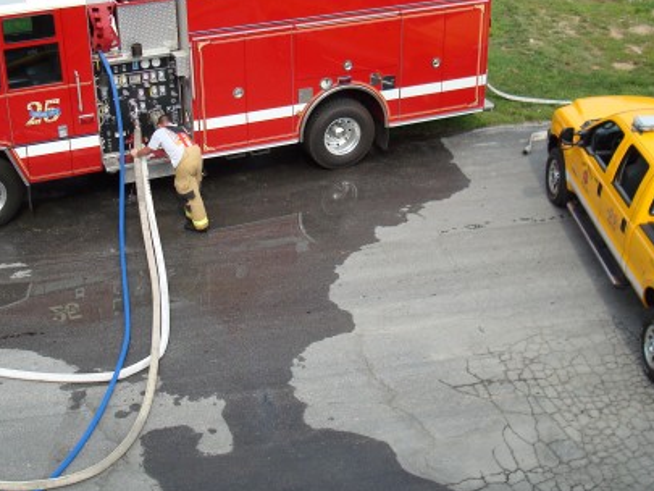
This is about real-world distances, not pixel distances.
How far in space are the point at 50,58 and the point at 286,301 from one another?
13.2 feet

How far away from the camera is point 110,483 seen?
8.45 meters

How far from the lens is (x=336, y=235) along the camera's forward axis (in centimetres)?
1236

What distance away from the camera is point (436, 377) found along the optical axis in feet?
32.1

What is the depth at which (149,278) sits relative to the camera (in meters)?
11.5

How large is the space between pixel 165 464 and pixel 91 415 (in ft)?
3.29

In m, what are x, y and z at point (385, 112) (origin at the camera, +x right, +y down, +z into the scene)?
(0.79, -1.82, 13.77)

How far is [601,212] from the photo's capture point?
11.2 metres

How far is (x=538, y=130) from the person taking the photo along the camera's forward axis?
49.8 feet

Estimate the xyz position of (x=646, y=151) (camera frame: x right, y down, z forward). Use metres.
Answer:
(3.28, -0.97, 10.44)

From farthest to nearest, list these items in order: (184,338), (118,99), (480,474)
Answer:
(118,99) → (184,338) → (480,474)

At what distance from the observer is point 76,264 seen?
462 inches

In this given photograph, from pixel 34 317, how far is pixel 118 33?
12.0 ft

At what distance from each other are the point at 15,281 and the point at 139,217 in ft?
6.34

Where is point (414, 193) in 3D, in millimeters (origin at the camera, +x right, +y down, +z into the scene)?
(1151, -695, 13381)

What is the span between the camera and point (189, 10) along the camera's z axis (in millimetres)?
12046

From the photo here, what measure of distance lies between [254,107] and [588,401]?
5.84 m

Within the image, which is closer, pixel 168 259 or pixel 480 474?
pixel 480 474

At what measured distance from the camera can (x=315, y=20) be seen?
41.7 ft

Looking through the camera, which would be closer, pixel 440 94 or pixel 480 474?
pixel 480 474

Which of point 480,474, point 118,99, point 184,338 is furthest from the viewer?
point 118,99

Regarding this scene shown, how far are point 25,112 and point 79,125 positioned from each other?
672 mm

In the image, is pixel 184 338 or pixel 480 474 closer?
pixel 480 474
